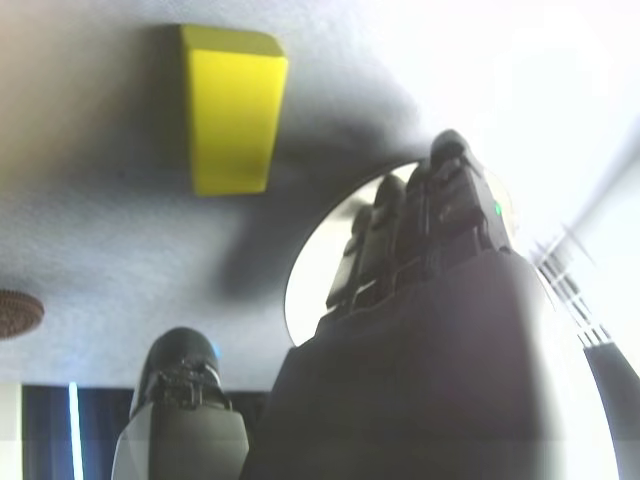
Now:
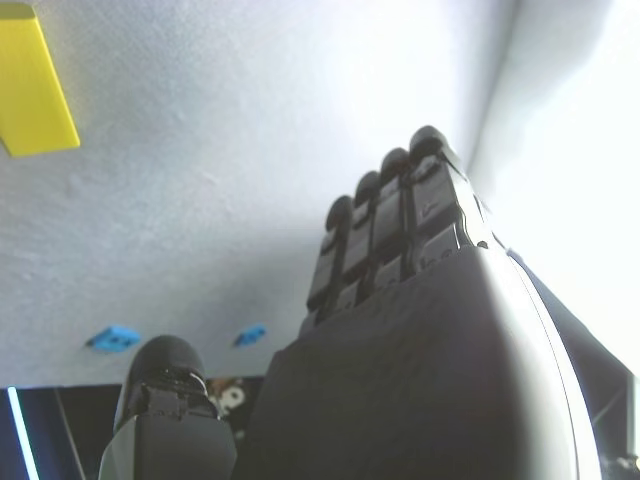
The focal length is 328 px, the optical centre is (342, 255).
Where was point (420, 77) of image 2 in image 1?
[582, 142]
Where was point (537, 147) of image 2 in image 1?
out of view
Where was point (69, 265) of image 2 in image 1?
[191, 289]
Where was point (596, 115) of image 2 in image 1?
out of view
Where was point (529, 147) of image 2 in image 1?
out of view
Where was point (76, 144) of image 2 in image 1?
[262, 189]
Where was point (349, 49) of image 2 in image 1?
[537, 110]
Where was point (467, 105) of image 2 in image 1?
[607, 171]
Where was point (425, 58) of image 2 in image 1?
[596, 124]
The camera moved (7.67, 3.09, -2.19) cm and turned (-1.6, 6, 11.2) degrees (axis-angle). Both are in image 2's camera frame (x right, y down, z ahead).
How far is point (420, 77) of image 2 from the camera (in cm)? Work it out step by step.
Same point in image 1: (582, 142)
Lens distortion: small
Without the rotation = (582, 142) rotated by (1.6, -6, -11.2) degrees = (510, 100)
Disparity in x = 510 − 420 = 90 px
Pixels from centre = 510 − 342 = 168 px
Depth = (focal length × move right − pixels from centre × move ahead) / disparity = (328 × 7.67 − 168 × (-2.19)) / 90 = (2515.76 − (-367.92)) / 90 = 2883.68 / 90 = 32.0 cm
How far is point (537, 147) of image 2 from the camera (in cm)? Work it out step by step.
Same point in image 1: out of view, so can't triangulate
Depth by eye ≈ 43.7 cm
